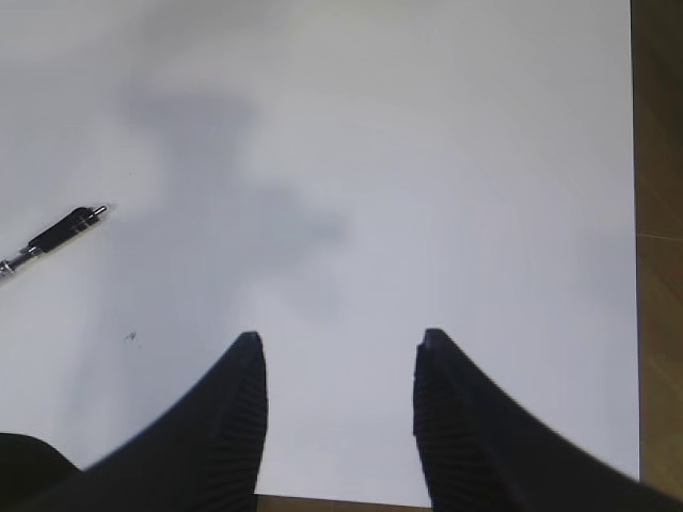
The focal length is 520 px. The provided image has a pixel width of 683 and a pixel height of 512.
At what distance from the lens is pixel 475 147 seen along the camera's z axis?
0.441 m

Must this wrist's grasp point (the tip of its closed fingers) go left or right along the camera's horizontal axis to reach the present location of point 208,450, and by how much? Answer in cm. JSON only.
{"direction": "left", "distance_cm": 1.7}

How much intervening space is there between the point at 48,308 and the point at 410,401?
270mm

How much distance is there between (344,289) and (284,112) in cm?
15.2

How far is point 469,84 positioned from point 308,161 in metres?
0.156

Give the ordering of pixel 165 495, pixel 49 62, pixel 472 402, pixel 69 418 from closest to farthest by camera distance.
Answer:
1. pixel 165 495
2. pixel 472 402
3. pixel 69 418
4. pixel 49 62

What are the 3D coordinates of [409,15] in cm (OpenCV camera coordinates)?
(5.7, -19.2, 45.8)

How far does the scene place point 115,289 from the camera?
0.384 metres

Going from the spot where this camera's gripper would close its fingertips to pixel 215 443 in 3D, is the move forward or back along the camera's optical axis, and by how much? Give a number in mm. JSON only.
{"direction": "back", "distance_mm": 47}

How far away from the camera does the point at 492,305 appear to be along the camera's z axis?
416 mm

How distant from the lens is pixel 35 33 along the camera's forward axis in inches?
16.36

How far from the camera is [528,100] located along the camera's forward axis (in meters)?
0.455

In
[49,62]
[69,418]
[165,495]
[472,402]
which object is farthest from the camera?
[49,62]

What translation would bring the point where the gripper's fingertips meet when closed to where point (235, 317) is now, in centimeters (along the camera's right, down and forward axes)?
(-7.9, 3.5, 26.9)

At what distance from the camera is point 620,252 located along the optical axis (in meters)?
0.438

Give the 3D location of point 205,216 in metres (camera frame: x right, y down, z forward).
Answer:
(-0.106, -0.016, 0.402)

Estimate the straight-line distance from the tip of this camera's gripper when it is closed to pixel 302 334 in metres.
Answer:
0.278

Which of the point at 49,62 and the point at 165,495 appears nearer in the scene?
the point at 165,495

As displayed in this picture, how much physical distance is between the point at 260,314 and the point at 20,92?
0.823 feet

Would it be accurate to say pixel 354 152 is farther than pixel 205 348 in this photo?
Yes

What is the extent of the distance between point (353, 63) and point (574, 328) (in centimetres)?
28.2

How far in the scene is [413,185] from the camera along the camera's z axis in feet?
1.403

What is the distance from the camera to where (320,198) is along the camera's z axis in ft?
1.364

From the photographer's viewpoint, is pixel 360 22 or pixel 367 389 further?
pixel 360 22

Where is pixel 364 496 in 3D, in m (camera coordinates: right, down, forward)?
(0.015, 0.186, 0.377)

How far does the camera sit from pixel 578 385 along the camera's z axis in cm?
41.1

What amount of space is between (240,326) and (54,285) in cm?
13.5
